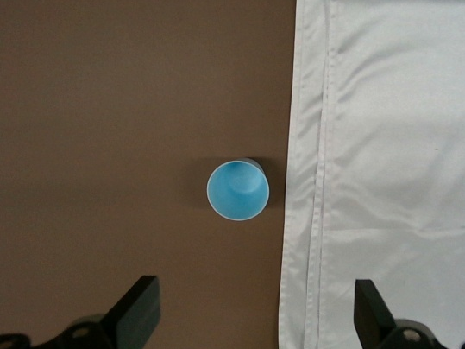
Someone wants to drag the blue cup to the cloth at (418, 190). Do they drag it right or left in the picture? Answer: Right.
If the gripper has to get away from the blue cup, which way should it move vertically in the image, down or up? Answer: Down.
If the gripper travels 20 cm the way it's pointing, do its fingertips pass the point level with the blue cup? Answer: No.
